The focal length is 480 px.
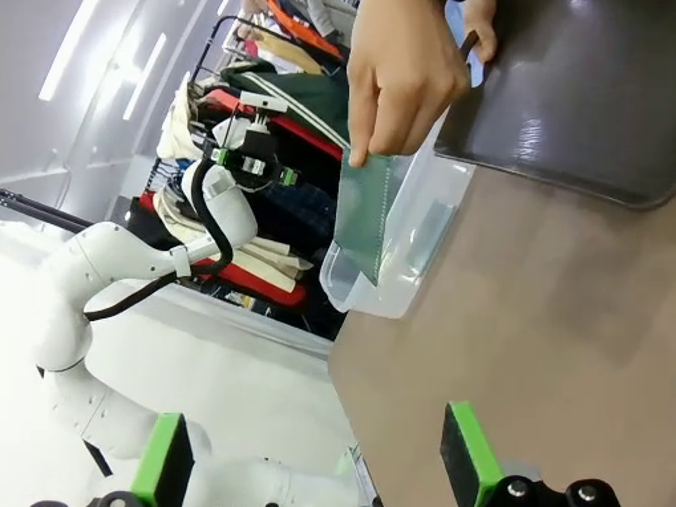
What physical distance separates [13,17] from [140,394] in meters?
1.998

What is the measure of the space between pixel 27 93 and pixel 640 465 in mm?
3226

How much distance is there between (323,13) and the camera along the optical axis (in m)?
2.871

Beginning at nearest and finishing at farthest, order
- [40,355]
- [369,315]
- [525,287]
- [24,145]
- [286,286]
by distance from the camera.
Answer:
[525,287] → [40,355] → [369,315] → [286,286] → [24,145]

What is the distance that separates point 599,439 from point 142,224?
1.908 meters

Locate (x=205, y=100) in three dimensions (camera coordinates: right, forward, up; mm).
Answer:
(-518, 1785, 614)

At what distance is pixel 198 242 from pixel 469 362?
1.723ft

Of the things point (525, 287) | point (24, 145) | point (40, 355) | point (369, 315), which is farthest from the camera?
point (24, 145)

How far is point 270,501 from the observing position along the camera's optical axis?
0.793 m

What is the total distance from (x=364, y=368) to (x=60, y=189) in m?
3.901

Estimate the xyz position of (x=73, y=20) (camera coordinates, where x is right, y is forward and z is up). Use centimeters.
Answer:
(-170.0, 254.9, 156.8)

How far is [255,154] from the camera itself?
70.9 cm

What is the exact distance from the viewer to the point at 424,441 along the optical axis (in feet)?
1.764

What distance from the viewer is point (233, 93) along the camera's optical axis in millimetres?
1727

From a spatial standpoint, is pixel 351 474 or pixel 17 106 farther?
pixel 17 106

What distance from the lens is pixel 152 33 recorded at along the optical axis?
14.697ft

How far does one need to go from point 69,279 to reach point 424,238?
57.1 cm

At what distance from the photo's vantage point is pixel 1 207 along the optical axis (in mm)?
1816

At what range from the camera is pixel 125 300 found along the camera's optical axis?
83.8 cm

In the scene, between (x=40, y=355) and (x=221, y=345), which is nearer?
(x=40, y=355)

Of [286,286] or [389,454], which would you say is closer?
[389,454]

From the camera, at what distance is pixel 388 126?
0.361 meters

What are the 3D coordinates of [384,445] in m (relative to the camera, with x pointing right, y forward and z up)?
(0.066, 0.616, -0.261)
